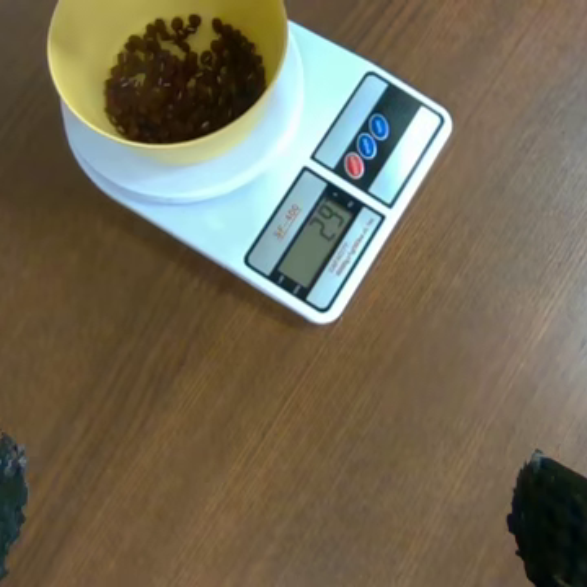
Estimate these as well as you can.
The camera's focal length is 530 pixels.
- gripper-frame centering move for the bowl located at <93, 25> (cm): 9.9 left, 7.8 up
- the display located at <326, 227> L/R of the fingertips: right
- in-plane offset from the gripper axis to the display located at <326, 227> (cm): 2.8 right, 2.7 down
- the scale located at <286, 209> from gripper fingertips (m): 0.225
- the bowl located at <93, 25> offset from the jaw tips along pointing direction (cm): 24.7
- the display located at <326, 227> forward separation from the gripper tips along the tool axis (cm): 22.0
